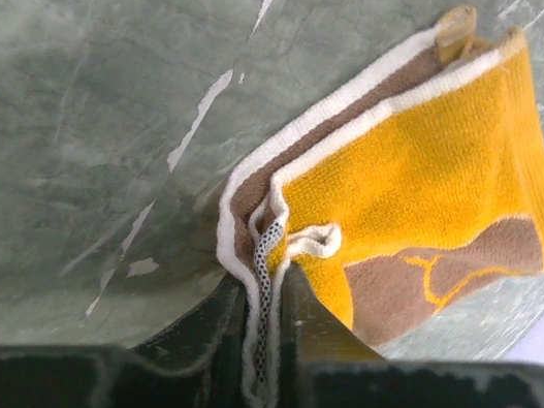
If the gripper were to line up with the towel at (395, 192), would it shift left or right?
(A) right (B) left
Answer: A
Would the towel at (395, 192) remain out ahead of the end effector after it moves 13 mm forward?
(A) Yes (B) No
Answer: A
